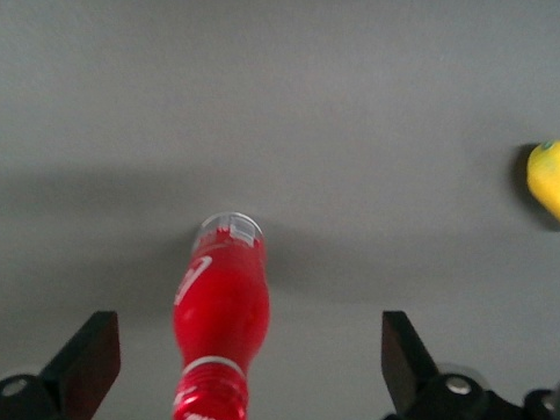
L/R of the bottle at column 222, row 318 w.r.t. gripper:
left
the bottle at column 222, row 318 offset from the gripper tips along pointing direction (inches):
1.6
